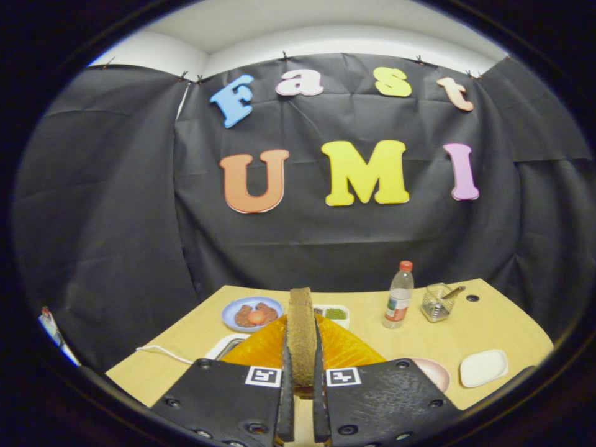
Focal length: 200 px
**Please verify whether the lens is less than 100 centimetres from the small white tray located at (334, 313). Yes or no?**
yes

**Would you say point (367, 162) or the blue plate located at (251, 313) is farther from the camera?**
point (367, 162)

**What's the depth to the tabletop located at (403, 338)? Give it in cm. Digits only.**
39.3

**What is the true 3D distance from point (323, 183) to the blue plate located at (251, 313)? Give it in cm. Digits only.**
63.7

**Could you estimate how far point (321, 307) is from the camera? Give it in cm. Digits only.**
61.5

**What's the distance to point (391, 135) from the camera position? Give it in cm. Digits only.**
73.6

